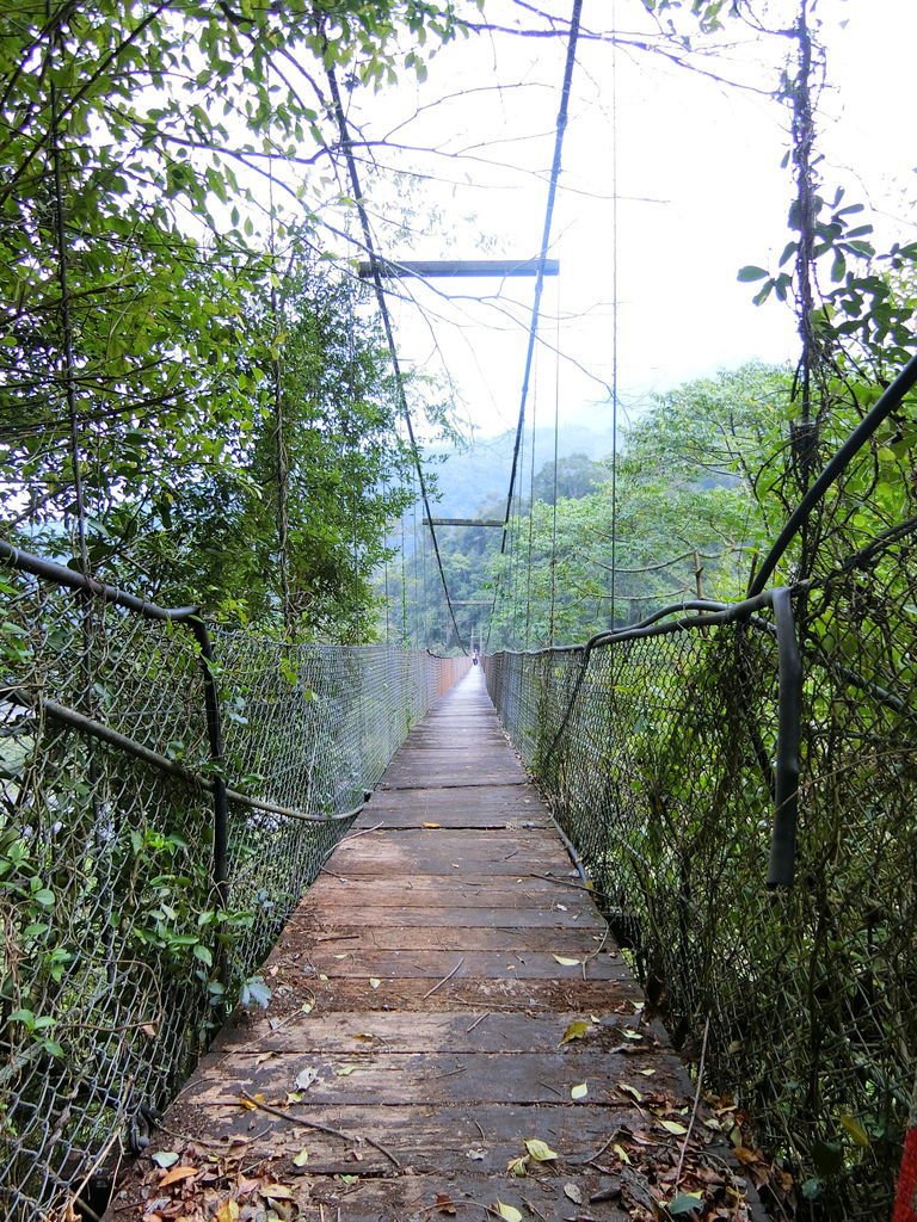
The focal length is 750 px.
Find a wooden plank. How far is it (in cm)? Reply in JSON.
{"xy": [434, 1034], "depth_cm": 210.5}
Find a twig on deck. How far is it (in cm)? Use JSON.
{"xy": [695, 1104], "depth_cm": 175.8}
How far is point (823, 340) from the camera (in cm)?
170.5
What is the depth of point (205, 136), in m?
2.358
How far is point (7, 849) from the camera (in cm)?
140.8
